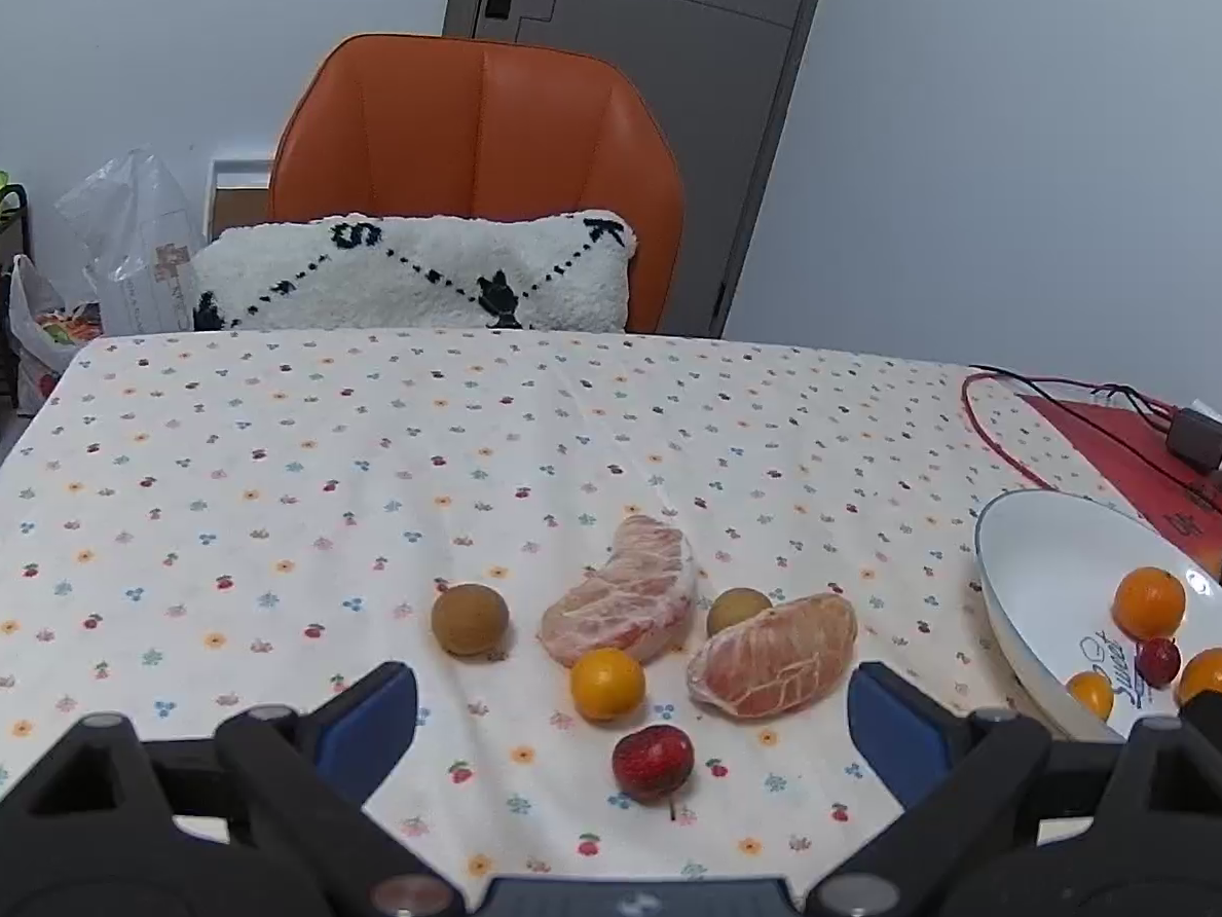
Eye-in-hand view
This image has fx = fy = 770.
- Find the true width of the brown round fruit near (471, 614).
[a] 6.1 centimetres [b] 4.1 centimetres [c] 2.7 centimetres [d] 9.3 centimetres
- [c] 2.7 centimetres
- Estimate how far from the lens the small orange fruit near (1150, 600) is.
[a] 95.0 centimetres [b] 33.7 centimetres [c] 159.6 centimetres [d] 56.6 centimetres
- [b] 33.7 centimetres
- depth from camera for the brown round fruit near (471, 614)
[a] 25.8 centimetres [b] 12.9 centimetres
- [a] 25.8 centimetres
